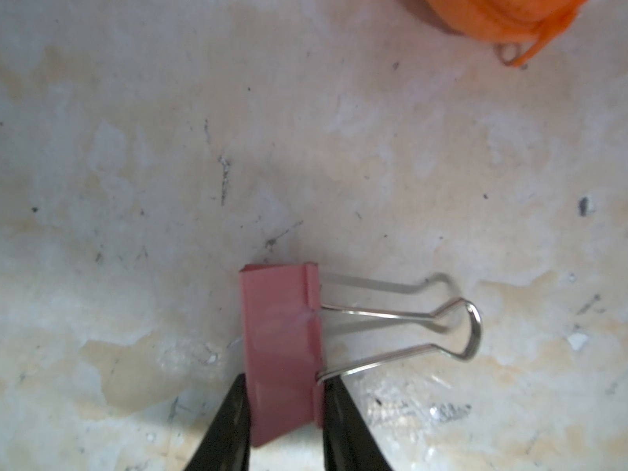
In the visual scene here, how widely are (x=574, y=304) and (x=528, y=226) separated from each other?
33 millimetres

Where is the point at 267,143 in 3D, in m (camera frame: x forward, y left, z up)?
(0.097, 0.018, 0.032)

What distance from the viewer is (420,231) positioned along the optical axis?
0.10 meters

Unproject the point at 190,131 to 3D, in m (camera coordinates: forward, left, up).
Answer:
(0.095, 0.046, 0.036)

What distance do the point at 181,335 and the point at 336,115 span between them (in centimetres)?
9.7

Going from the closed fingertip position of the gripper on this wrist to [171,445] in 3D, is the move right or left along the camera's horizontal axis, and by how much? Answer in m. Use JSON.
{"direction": "left", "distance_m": 0.048}

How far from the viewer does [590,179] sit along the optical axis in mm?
105

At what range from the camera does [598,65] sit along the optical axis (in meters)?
0.10

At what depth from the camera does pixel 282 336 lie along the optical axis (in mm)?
83

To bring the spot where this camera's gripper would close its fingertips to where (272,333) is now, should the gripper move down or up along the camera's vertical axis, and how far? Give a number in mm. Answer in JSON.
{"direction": "up", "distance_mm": 22}

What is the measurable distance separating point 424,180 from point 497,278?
44mm

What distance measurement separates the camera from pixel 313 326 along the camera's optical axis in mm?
87

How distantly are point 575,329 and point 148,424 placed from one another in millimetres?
167

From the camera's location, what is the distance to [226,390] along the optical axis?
0.10m

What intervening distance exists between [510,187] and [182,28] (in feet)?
0.44

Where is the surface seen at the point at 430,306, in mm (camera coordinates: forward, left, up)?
(103, -43, -25)

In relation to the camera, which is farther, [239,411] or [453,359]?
[453,359]

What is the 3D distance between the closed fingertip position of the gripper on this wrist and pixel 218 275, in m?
0.05

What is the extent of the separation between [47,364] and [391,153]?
0.501 ft

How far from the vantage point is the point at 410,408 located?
0.10 m

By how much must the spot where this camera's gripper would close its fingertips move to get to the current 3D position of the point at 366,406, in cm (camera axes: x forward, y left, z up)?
(0.8, -2.7, -1.1)

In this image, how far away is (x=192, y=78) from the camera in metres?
0.09

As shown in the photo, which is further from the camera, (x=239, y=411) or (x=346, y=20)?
(x=346, y=20)

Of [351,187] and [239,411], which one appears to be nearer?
[239,411]

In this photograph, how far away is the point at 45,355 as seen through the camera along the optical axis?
0.09 meters
